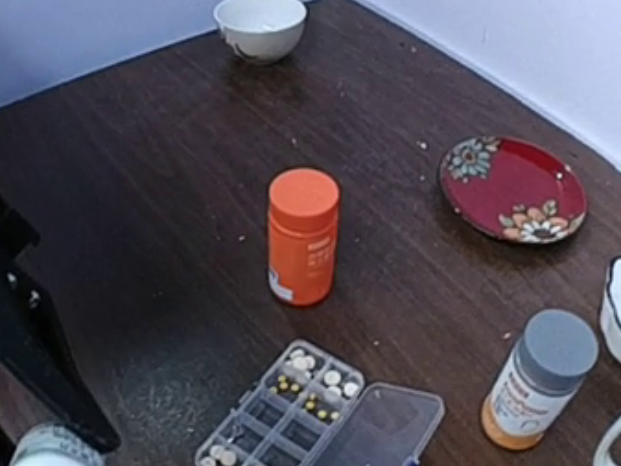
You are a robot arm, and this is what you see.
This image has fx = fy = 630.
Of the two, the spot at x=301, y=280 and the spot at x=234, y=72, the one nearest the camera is the spot at x=301, y=280.
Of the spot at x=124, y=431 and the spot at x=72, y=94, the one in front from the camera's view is the spot at x=124, y=431.
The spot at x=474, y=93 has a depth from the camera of 0.761 meters.
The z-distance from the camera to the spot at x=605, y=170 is 0.668 meters.
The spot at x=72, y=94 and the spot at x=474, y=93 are 0.505 meters apart.
